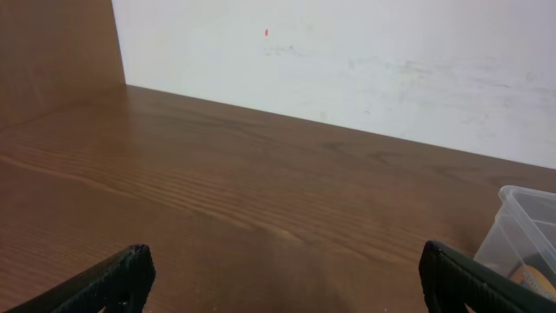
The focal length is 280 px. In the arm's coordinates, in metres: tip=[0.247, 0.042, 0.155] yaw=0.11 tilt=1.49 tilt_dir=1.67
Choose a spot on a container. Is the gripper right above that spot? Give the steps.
Container: at (516, 252)
Going straight down, the gripper lands: below the picture
Offset right in the picture: about 0.214 m
Offset up in the picture: about 0.097 m
Picture right, in the arm's axes = (cos(yaw), sin(yaw)) = (cos(0.11), sin(0.11)) = (0.994, 0.110)
Picture up, in the arm's axes = (-sin(yaw), cos(yaw)) = (-0.110, 0.994)
Move = offset right * picture right + offset up * picture up = 0.214 * (0.994, 0.110) + 0.097 * (-0.110, 0.994) = (0.202, 0.120) m
New position = tip + move = (0.247, 0.042) + (0.202, 0.120) = (0.449, 0.162) m
Distance to move = sqrt(0.202^2 + 0.120^2) = 0.235 m
Lined up (within 0.02 m)? 0.235 >= 0.02, so no
